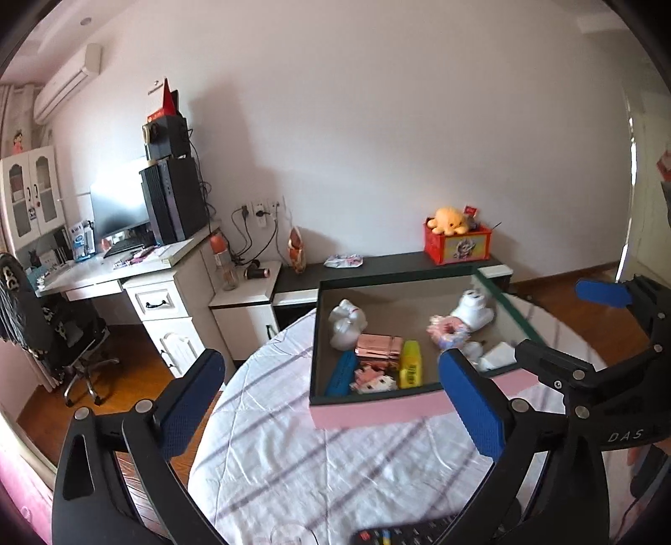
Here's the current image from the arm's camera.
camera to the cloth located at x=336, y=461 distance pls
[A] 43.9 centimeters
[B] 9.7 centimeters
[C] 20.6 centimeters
C
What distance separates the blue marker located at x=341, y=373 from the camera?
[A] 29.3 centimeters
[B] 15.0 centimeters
A
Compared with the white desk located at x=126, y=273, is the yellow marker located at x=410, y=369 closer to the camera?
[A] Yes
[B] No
A
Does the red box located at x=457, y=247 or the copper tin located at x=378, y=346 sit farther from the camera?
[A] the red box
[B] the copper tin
A
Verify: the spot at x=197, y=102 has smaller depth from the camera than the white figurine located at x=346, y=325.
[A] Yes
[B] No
B
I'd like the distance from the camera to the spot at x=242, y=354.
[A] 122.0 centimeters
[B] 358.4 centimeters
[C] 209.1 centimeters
A
